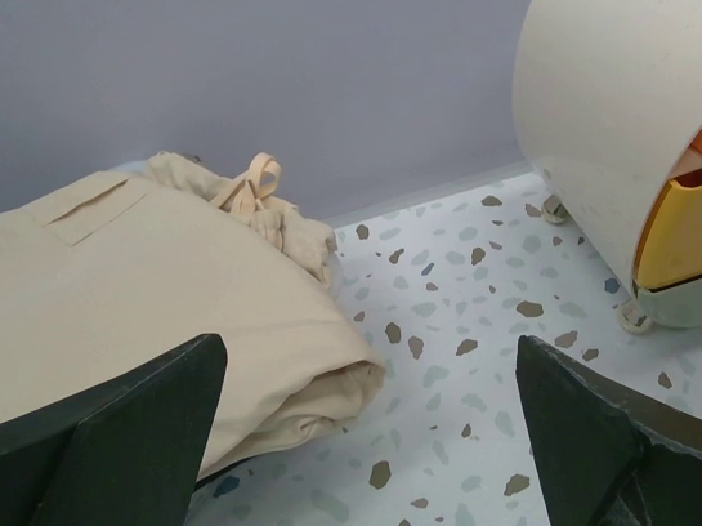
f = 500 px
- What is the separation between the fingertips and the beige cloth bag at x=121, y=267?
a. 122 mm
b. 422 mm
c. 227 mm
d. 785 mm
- c
